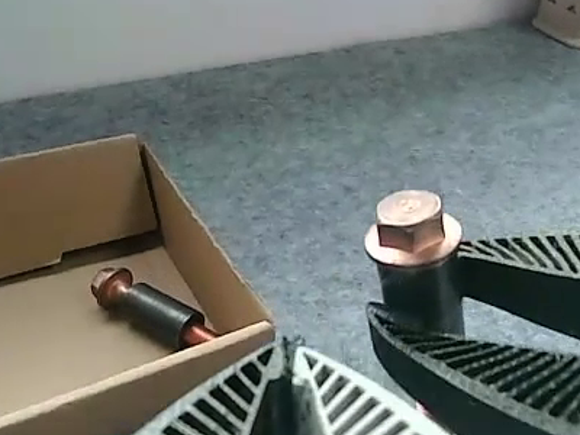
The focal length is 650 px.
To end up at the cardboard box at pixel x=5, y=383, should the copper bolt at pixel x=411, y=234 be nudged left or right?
left
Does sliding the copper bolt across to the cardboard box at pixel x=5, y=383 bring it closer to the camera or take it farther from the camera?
farther
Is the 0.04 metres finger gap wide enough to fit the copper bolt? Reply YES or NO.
YES
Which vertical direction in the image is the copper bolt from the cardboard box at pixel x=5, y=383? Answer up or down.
up
